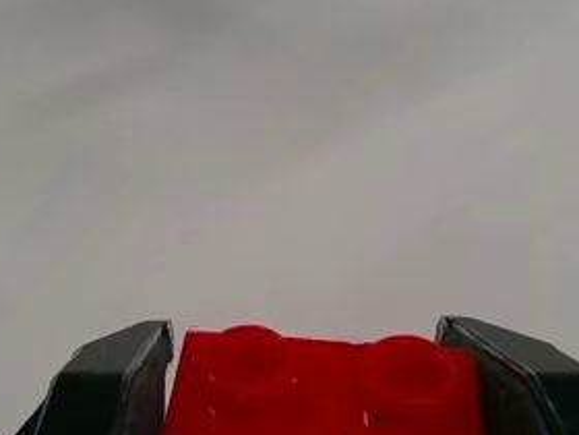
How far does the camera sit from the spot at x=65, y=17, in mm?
262 mm from the camera.
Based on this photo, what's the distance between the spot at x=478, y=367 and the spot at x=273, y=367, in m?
It's about 0.021 m.
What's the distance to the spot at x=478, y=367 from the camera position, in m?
0.084 m.
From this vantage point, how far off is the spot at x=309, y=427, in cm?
Depth: 7.9 cm.
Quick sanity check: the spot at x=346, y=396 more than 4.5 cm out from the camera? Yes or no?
Yes
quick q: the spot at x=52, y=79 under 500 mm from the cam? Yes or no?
Yes
